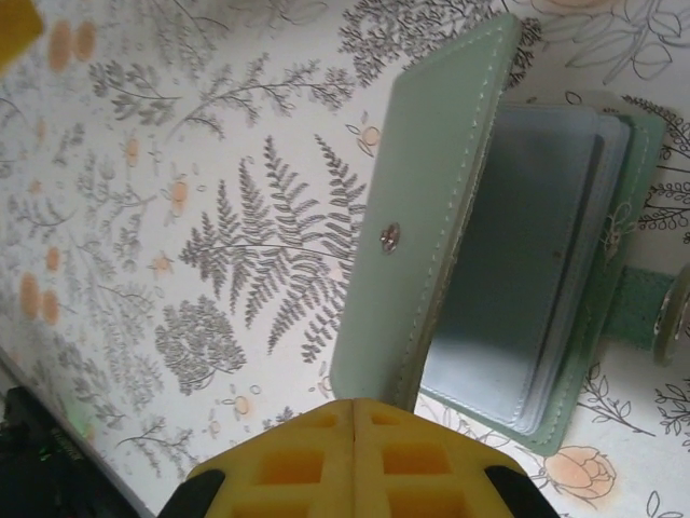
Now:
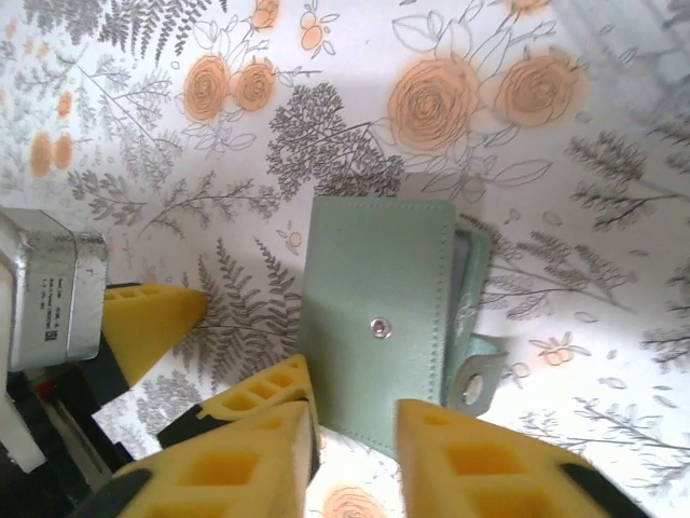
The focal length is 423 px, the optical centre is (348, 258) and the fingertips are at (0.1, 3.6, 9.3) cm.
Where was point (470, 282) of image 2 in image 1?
[631, 187]
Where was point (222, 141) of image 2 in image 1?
[281, 15]
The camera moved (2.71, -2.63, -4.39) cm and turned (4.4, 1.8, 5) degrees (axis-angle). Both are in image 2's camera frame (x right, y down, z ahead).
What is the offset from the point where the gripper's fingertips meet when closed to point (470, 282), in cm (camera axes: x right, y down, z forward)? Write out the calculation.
Same point in image 1: (631, 187)
Lens distortion: small
Corrected for the turn = (631, 187) rotated by (-4.4, -1.8, -5) degrees = (603, 198)
Disparity in x = 603 − 470 = 133 px
Pixels from centre = 603 − 348 = 255 px
Depth = (focal length × move right − pixels from centre × move ahead) / disparity = (423 × 2.71 − 255 × (-4.39)) / 133 = (1146.33 − (-1119.45)) / 133 = 2265.78 / 133 = 17.0 cm
Right of the camera = (x − centre x) × depth / focal length = (470 − 348) × 17.0 / 423 = 4.9 cm
Down from the camera = (y − centre y) × depth / focal length = (282 − 258) × 17.0 / 423 = 1.0 cm
From the fingertips = (right, down, depth) − fingertips = (4.9, 1.0, 17.0) − (0.1, 3.6, 9.3) = (4.8, -2.6, 7.7) cm
If I closed now, would that point be between the fingertips? no
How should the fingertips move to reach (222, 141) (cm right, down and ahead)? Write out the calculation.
Same point in image 1: (281, 15)
Lens distortion: small
Corrected for the turn = (281, 15) rotated by (-4.4, -1.8, -5) degrees = (251, 62)
Disparity in y = 62 − 141 = -79 px
Pixels from centre = 62 − 258 = -196 px
Depth = (focal length × move down − pixels from centre × move ahead) / disparity = (423 × (-2.63) − (-196) × (-4.39)) / (-79) = (-1112.49 − 860.44) / (-79) = -1972.93 / (-79) = 25.0 cm
Right of the camera = (x − centre x) × depth / focal length = (222 − 348) × 25.0 / 423 = -7.4 cm
Down from the camera = (y − centre y) × depth / focal length = (141 − 258) × 25.0 / 423 = -6.9 cm
From the fingertips = (right, down, depth) − fingertips = (-7.4, -6.9, 25.0) − (0.1, 3.6, 9.3) = (-7.5, -10.5, 15.7) cm
If I closed now, would that point be between the fingertips? no
